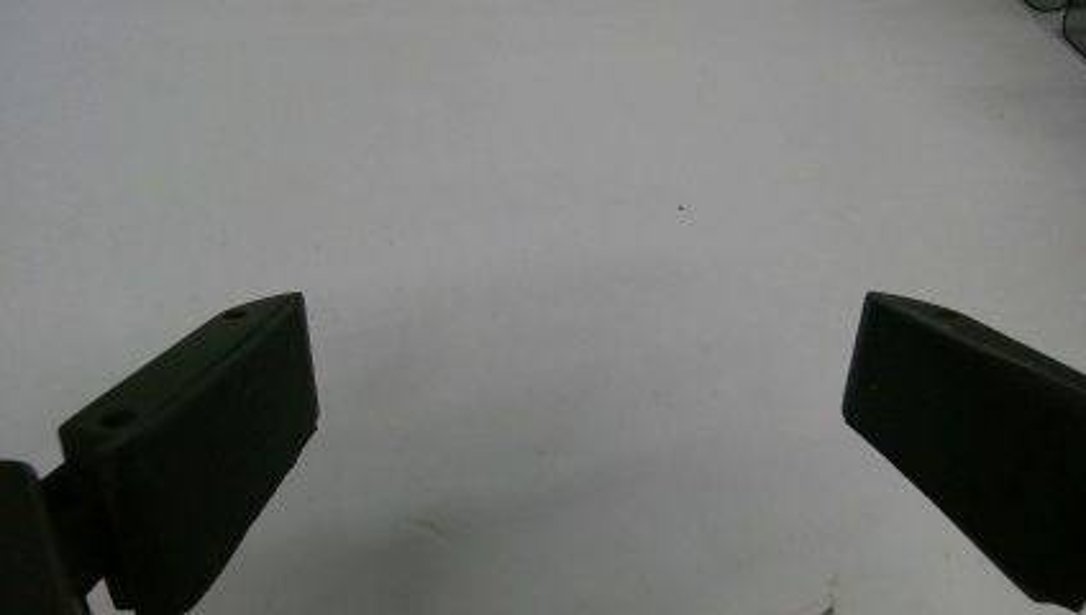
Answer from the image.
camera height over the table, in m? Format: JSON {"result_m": 0.135}
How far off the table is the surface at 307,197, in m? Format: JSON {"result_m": 0.000}
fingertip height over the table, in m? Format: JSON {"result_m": 0.035}
